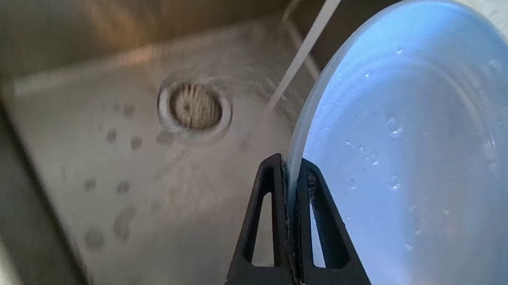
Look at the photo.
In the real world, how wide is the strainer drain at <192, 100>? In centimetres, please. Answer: 11.0 cm
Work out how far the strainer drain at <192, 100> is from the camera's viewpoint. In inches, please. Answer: 20.0 in
